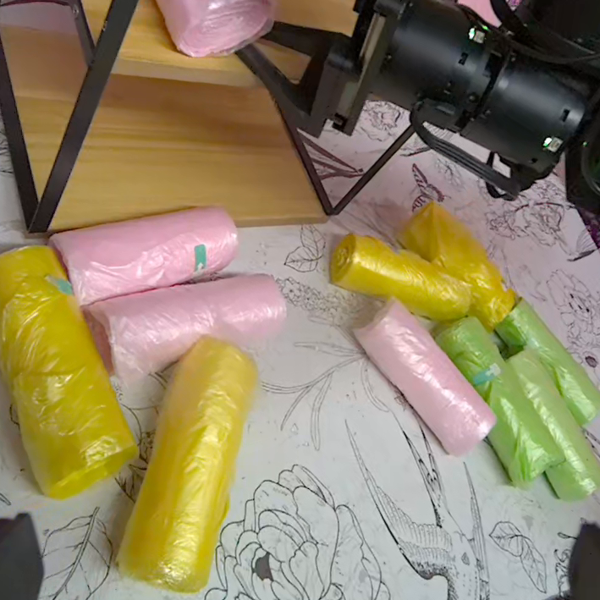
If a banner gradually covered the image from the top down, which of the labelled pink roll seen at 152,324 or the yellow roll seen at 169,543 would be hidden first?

The labelled pink roll.

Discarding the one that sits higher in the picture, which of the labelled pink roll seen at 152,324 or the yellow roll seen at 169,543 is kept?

The yellow roll.

